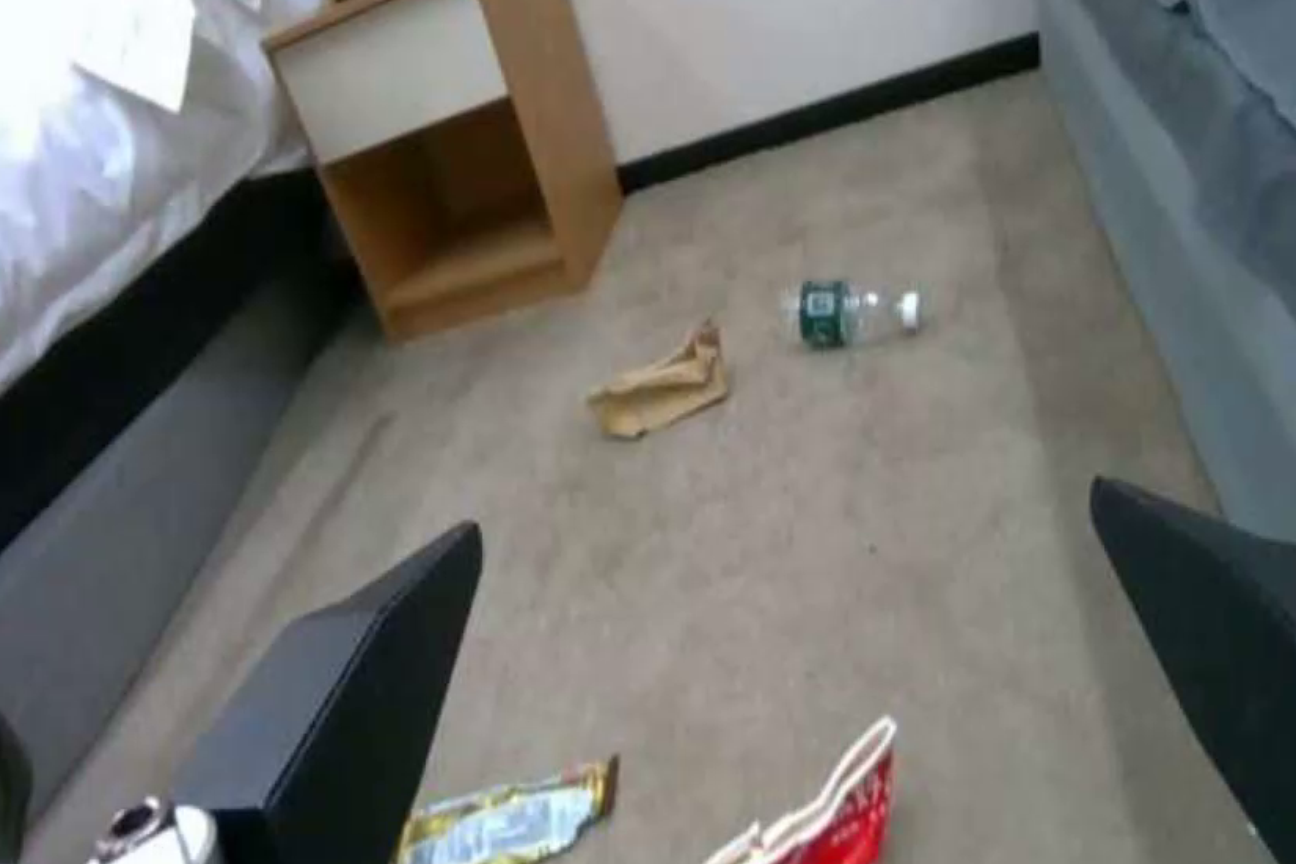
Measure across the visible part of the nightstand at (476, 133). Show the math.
Real span ≈ 48.6 cm
Edges: (327, 196), (592, 85)
Apparent span = √((592 - 327)² + (196 - 85)²) = 287 px
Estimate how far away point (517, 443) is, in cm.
106.8
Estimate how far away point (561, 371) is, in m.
1.169
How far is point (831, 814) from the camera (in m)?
0.490
